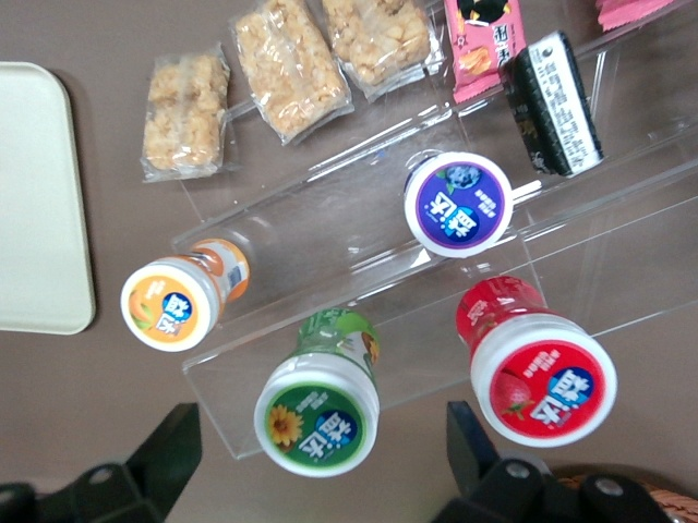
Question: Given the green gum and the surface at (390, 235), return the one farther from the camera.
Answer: the surface at (390, 235)

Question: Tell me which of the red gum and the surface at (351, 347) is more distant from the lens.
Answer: the surface at (351, 347)

